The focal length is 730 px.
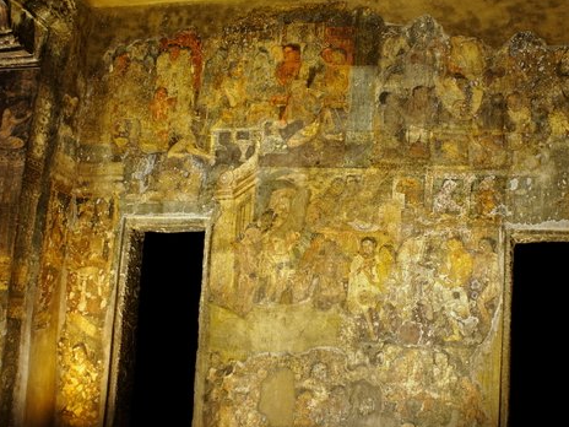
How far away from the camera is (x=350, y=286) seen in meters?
6.40

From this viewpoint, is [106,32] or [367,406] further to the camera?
[106,32]

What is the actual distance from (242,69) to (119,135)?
4.62ft

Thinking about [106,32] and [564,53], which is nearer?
[564,53]

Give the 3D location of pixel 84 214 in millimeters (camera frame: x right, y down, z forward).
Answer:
(-1994, 6, 7278)

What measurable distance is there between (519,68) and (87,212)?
4316mm

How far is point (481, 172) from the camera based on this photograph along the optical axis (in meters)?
6.30

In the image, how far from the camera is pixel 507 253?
6137 millimetres

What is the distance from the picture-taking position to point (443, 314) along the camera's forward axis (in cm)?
615

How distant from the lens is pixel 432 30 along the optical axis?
6.67m

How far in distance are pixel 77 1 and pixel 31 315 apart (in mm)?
3153

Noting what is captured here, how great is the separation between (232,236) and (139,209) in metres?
1.02

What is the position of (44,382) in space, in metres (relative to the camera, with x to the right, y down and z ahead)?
(-2.26, 1.59, 6.92)

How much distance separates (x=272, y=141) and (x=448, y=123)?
5.33 feet

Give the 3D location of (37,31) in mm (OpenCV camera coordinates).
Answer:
(-2291, -1690, 6778)

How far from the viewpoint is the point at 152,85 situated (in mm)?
7311

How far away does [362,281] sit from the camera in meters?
6.39

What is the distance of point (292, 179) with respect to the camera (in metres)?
6.73

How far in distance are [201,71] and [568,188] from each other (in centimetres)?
359

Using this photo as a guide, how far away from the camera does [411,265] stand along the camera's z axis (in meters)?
6.30

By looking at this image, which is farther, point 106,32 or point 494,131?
point 106,32
